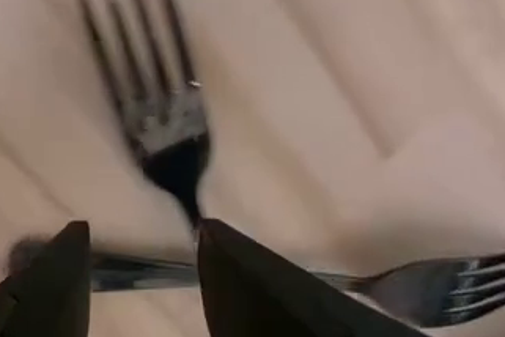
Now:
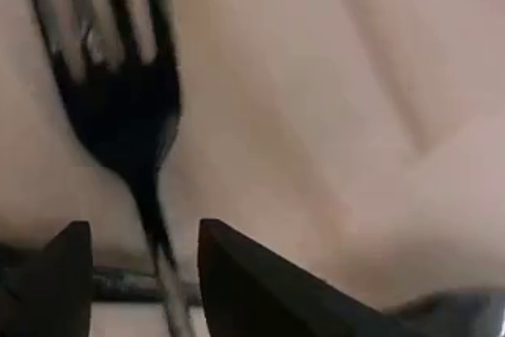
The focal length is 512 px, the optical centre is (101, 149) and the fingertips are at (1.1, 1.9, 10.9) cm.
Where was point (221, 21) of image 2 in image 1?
[233, 78]
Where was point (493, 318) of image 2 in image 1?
[453, 276]
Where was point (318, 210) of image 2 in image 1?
[315, 203]
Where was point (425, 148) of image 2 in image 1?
[390, 151]
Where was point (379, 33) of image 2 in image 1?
[347, 75]
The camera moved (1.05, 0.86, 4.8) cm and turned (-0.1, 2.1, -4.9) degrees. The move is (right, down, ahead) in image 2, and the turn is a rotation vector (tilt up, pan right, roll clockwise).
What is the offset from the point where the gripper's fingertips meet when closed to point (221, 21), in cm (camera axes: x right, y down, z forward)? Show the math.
In image 1: (233, 78)
Lens distortion: small
With the camera's turn undone = (233, 78) rotated by (0.1, -2.1, 4.9) degrees = (219, 88)
Parallax in y = 88 - 21 = 67 px
Pixels from centre = 88 - 149 = -61 px
Depth = (focal length * move down - pixels from centre * move ahead) / parallax = (512 * 0.86 - (-61) * 4.8) / 67 = (440.32 - (-292.8)) / 67 = 733.12 / 67 = 10.9 cm
Right of the camera = (x - centre x) * depth / focal length = (221 - 101) * 10.9 / 512 = 2.6 cm
Down from the camera = (y - centre y) * depth / focal length = (21 - 149) * 10.9 / 512 = -2.7 cm
Offset = (right, down, depth) - fingertips = (2.6, -2.7, 10.9) - (1.1, 1.9, 10.9) = (1.5, -4.6, 0.0) cm
Between the fingers? no
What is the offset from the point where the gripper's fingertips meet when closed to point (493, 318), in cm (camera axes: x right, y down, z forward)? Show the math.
In image 1: (453, 276)
Lens distortion: small
With the camera's turn undone = (453, 276) rotated by (0.1, -2.1, 4.9) degrees = (414, 300)
Parallax in x = 414 - 493 = -79 px
Pixels from centre = 414 - 101 = 313 px
Depth = (focal length * move right - pixels from centre * move ahead) / parallax = (512 * 1.05 - 313 * 4.8) / (-79) = (537.6 - 1502.4) / (-79) = -964.8 / (-79) = 12.2 cm
Right of the camera ≈ 9.5 cm
Down from the camera ≈ 4.1 cm
Offset = (right, down, depth) - fingertips = (9.5, 4.1, 12.2) - (1.1, 1.9, 10.9) = (8.4, 2.2, 1.3) cm
Between the fingers? no
